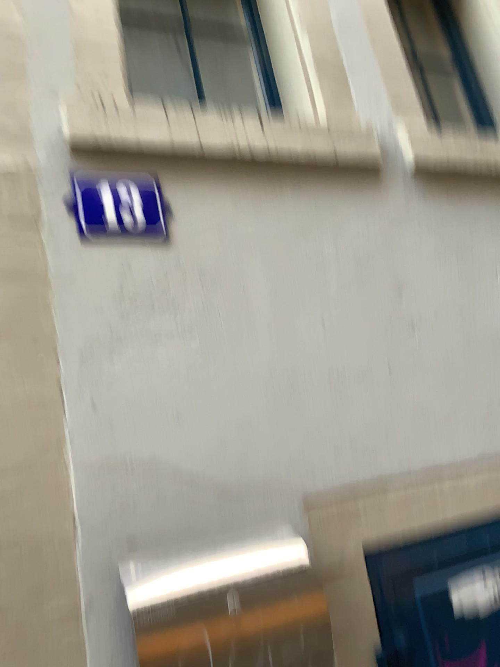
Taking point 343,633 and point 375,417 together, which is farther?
point 375,417

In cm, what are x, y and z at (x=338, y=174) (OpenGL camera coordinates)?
(25, 44, -158)

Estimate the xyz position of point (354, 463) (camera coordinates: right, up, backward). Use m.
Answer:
(0.25, -0.31, -1.33)

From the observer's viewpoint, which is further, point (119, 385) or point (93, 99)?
point (93, 99)

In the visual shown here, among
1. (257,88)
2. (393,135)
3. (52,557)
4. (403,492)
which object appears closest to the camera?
(52,557)

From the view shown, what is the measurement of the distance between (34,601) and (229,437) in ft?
1.58

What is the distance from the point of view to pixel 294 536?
3.86 ft

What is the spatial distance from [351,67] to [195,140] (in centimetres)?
67

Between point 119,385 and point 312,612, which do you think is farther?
point 119,385

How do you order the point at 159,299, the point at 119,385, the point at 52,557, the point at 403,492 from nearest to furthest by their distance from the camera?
the point at 52,557 → the point at 119,385 → the point at 159,299 → the point at 403,492

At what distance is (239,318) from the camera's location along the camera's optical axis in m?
1.33

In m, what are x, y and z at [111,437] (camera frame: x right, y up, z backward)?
(-0.28, -0.22, -1.13)

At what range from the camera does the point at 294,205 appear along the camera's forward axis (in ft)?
4.88

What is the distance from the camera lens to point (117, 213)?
128 centimetres

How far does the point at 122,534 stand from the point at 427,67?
2.09 metres

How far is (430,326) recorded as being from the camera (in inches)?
60.8

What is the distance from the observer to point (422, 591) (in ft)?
4.24

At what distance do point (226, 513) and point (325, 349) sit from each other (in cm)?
47

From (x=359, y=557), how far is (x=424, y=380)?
488 millimetres

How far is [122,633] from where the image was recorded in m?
1.04

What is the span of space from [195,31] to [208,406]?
51.0 inches

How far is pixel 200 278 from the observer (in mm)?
1320

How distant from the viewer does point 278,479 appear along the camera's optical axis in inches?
48.9
